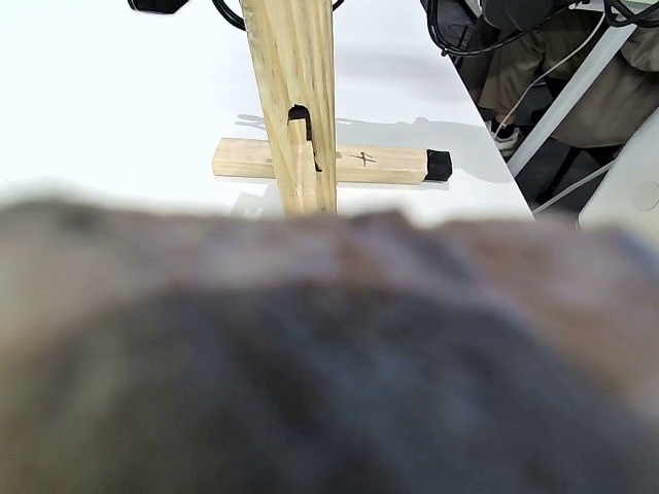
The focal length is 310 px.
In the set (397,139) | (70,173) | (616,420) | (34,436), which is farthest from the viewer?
(397,139)

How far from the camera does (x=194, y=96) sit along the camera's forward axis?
34.6cm

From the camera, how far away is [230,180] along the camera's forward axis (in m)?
0.299

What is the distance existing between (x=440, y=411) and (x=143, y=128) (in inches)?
14.41

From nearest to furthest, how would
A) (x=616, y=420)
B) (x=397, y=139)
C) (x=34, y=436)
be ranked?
1. (x=34, y=436)
2. (x=616, y=420)
3. (x=397, y=139)

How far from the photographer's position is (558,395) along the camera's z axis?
9.1cm

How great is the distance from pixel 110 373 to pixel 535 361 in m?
0.122

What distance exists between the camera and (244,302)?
4.20 inches

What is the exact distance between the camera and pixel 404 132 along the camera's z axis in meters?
0.365

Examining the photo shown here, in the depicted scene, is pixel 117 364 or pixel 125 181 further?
pixel 125 181

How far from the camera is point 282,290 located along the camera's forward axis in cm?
11.3

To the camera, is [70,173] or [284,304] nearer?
[284,304]

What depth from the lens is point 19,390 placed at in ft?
0.235

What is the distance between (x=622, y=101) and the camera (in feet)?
2.707

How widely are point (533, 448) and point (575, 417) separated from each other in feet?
0.067

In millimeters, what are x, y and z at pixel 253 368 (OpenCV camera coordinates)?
(-20, 26, 81)

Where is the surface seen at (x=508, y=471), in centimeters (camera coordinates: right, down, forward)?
(4.0, 4.5, 6.9)

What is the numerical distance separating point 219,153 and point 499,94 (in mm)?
1056

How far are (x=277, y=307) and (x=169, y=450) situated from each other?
2.04 inches

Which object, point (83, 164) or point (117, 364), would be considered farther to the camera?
point (83, 164)

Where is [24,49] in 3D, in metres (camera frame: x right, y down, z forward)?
(-0.354, -0.255, 0.349)

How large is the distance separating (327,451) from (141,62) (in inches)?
18.18

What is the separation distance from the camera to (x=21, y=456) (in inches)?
2.34
